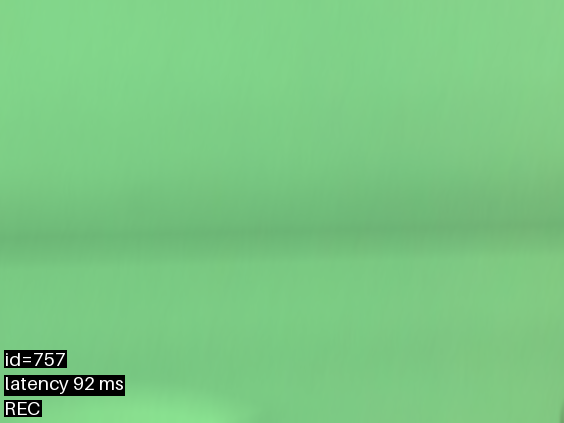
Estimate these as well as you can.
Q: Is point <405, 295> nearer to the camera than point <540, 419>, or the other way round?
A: point <540, 419>
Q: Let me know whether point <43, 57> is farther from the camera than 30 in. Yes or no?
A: No.
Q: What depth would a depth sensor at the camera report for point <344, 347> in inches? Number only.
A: 20.7
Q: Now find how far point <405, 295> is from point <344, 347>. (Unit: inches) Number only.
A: 2.6
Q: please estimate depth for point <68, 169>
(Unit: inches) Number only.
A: 24.7
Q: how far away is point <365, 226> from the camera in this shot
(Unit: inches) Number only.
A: 27.2
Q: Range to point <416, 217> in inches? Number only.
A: 27.4
